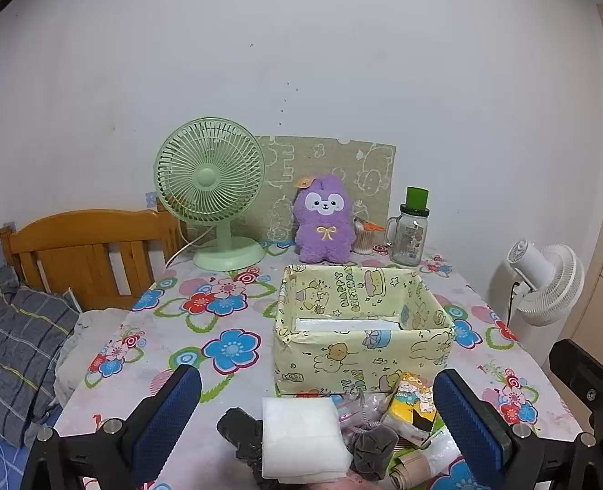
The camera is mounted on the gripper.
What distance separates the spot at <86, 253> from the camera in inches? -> Approx. 29 inches
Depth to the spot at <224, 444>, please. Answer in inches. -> Approx. 9 inches
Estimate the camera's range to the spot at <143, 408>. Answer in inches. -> Approx. 3 inches
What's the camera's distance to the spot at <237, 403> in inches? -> Approx. 11 inches
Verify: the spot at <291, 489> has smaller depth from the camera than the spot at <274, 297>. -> Yes
